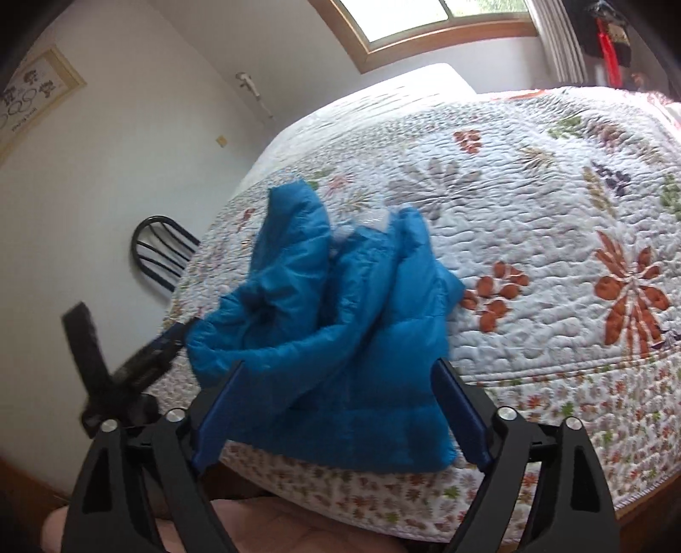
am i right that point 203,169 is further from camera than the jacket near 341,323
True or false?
True

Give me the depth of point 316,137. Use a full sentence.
Point 316,137 lies at roughly 831 mm from the camera.

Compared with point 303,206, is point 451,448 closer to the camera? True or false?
True

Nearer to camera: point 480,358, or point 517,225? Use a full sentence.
Comparing how far point 480,358 and point 517,225 are from the camera, the nearer is point 480,358.

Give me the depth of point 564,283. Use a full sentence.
As far as I can tell, point 564,283 is 190 mm from the camera.

